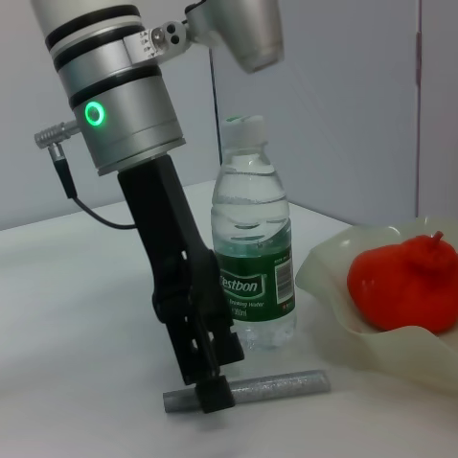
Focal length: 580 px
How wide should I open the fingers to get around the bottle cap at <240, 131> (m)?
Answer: 0.021 m.
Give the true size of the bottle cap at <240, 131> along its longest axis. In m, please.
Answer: 0.030 m.
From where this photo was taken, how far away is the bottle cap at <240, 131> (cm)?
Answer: 40.5 cm.
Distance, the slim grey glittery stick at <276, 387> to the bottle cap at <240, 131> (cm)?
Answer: 18.0 cm.
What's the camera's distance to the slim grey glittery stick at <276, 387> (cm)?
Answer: 40.5 cm.
